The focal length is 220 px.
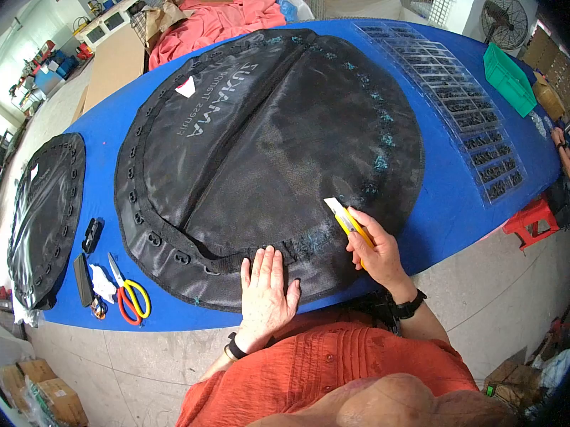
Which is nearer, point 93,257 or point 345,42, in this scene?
point 93,257

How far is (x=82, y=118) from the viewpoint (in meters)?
0.643

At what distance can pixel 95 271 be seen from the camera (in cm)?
42.8

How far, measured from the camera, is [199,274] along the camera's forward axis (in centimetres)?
42.8

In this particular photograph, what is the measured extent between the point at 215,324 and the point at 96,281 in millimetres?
385

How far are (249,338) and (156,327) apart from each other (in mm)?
241

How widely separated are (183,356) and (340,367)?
1.227 meters

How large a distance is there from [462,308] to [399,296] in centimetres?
116.7

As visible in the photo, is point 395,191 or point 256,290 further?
point 395,191

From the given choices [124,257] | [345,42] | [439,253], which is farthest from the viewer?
[345,42]

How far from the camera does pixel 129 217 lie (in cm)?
46.9

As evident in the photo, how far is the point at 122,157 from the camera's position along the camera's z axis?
0.539 m

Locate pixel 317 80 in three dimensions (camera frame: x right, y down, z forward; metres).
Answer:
(0.100, -0.385, 0.546)

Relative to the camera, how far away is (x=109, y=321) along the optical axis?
0.392 metres

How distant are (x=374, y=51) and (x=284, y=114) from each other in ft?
1.522

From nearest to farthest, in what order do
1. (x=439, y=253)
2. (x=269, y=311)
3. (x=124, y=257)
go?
(x=269, y=311), (x=439, y=253), (x=124, y=257)

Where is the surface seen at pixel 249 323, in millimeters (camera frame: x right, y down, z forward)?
(-64, 207, 369)

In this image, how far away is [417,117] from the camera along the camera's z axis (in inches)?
19.29

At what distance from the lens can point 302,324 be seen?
0.427 metres

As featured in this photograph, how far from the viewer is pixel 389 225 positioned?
16.36 inches

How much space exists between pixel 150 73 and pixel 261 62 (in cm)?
52.9

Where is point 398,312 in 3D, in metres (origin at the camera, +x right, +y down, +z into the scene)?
(0.232, 0.199, 0.366)

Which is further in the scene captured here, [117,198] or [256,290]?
[117,198]
